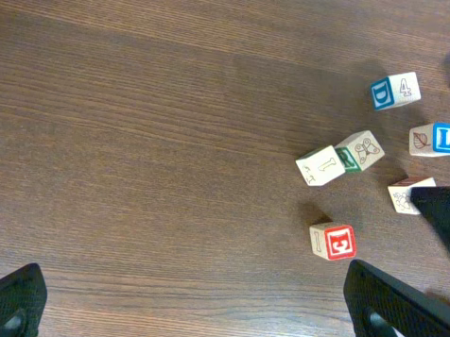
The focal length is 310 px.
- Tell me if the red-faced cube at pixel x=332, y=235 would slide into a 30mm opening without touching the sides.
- no
